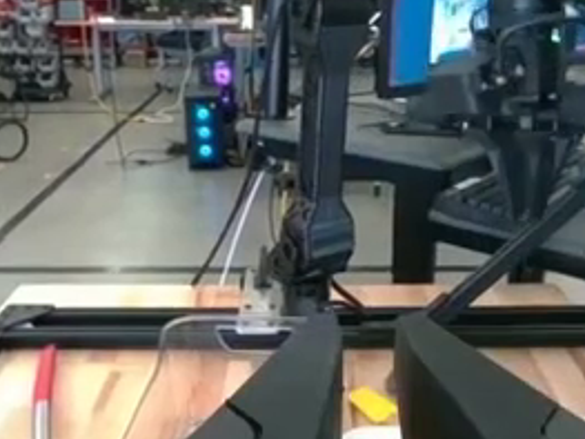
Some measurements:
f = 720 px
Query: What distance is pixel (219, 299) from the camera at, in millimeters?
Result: Approx. 781 millimeters
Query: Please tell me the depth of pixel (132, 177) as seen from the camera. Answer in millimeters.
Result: Approx. 3341 millimeters
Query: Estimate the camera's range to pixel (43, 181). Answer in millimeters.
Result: Approx. 3309 millimeters
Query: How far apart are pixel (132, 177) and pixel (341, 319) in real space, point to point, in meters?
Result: Approx. 2.728 meters
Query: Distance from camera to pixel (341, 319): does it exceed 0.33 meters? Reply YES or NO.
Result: YES
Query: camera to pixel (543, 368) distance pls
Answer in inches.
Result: Approx. 26.1 inches
